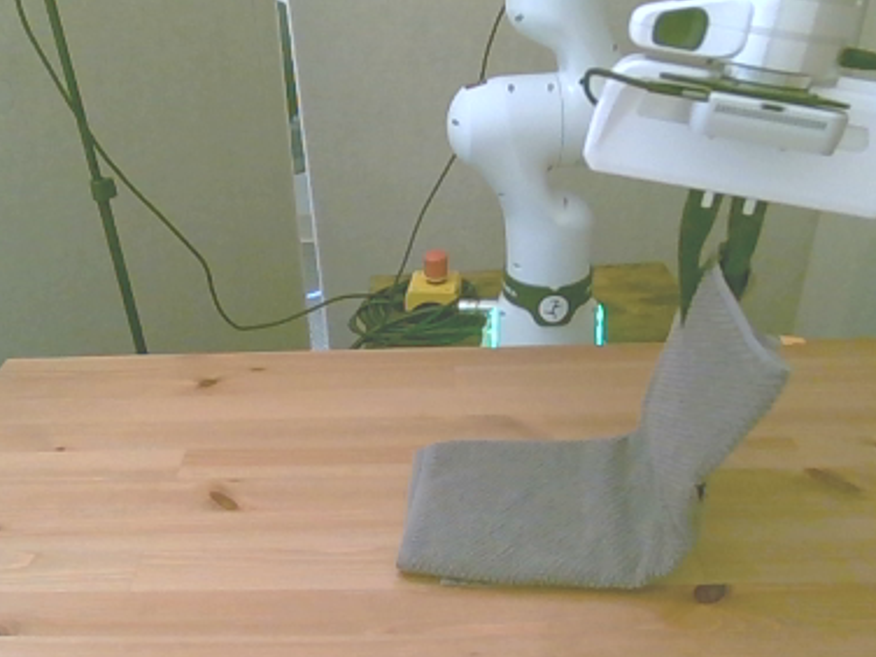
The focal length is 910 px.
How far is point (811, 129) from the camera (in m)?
0.57
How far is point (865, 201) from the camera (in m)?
0.58
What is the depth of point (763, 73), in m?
0.55
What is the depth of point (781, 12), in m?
0.52
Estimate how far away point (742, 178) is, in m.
0.59
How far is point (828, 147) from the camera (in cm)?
56.9
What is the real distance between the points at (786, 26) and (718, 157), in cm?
8.6
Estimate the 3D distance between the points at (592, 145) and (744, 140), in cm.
9.4
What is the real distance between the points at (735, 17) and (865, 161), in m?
0.13
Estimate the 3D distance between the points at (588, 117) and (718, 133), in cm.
8.3
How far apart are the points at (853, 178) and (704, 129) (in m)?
0.10
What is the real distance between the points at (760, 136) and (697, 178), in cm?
4.4
